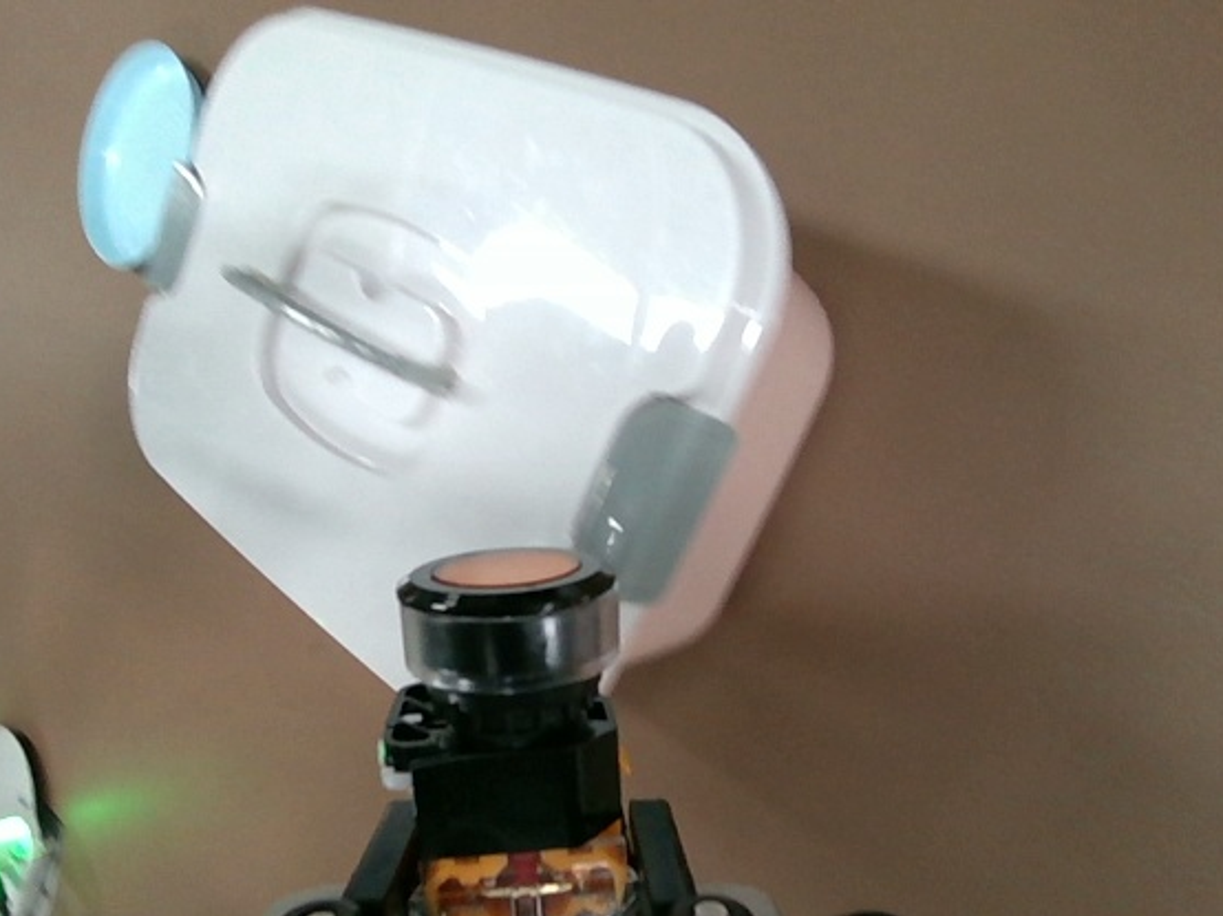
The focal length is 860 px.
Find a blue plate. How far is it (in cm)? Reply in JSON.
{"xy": [146, 109], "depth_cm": 74.1}
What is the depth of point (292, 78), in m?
0.38
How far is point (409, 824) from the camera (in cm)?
14.8
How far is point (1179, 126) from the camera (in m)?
0.32
